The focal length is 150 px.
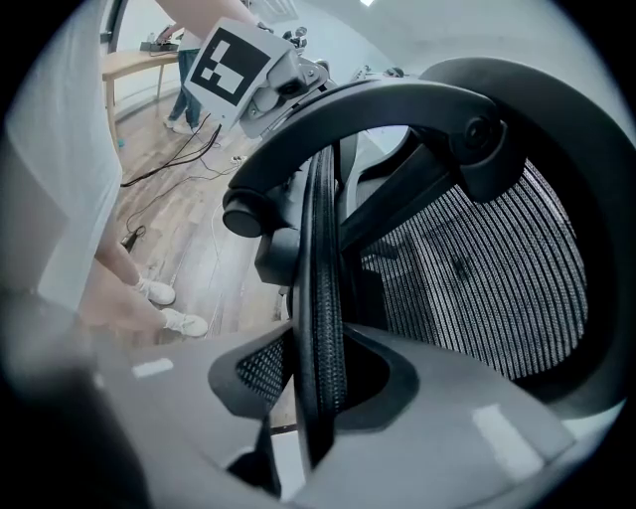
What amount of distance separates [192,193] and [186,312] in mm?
813

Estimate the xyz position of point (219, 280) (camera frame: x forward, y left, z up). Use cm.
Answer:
(79.4, 59.1, -18.5)

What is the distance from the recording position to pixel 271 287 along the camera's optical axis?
98.2 cm

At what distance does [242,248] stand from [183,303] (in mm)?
503

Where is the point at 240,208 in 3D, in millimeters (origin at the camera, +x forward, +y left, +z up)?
(101, 56, 30)

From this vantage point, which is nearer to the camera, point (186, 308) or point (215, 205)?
point (186, 308)

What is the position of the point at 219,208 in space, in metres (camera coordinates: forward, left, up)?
(0.958, 0.720, 0.302)

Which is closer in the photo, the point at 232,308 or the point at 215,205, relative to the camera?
the point at 232,308

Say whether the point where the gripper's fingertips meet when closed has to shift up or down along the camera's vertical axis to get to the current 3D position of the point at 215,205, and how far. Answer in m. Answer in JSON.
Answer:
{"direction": "up", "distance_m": 0.377}

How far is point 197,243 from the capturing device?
2.584 feet

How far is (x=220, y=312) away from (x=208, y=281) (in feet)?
0.63

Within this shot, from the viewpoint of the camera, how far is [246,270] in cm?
92.3

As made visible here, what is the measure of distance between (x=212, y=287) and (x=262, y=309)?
0.33 metres

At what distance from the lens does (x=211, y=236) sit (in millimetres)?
860

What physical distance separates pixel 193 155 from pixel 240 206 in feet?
5.09

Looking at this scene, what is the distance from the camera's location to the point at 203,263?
770 millimetres

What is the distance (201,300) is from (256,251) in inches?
18.99

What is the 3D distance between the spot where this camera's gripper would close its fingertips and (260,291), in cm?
92.4

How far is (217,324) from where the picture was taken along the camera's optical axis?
2.263ft

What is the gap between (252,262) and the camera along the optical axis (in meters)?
0.97

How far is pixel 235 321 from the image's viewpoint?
0.76 meters

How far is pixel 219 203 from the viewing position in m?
0.97

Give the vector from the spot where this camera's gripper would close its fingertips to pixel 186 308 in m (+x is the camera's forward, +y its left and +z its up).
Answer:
(0.517, 0.700, -0.263)
